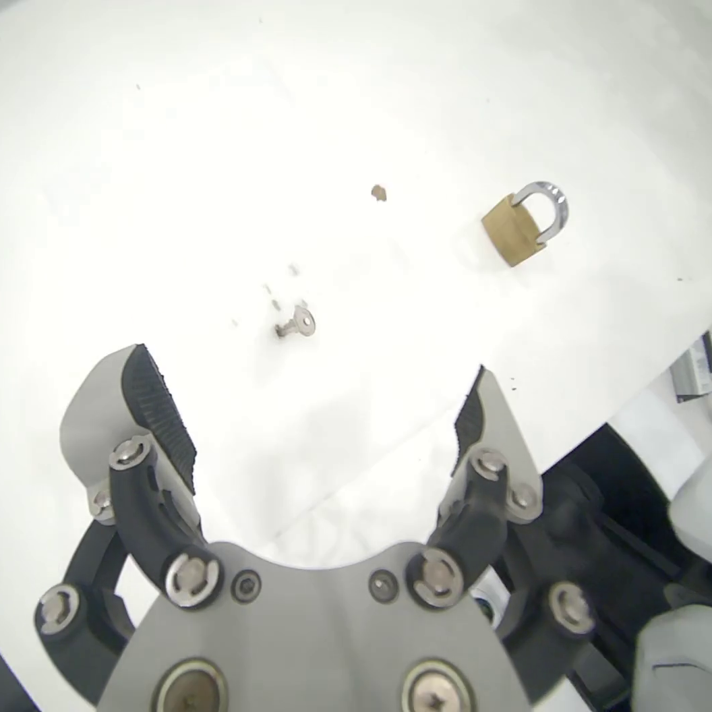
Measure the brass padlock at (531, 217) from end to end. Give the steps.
Real size: about 5.8 cm
Opposite edges: (493, 243), (564, 195)
Size in the image = sqrt((564 - 493)^2 + (243 - 195)^2) = 86 px
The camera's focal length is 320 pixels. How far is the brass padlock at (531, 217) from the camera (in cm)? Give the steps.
Depth = focal length * real size / size in the image = 320 * 5.8 / 86 = 21.6 cm
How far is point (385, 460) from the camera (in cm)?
22.6
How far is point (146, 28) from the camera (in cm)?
24.5
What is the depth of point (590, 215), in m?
0.26
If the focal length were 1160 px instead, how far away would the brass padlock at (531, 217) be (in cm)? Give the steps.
Depth = focal length * real size / size in the image = 1160 * 5.8 / 86 = 78.2 cm
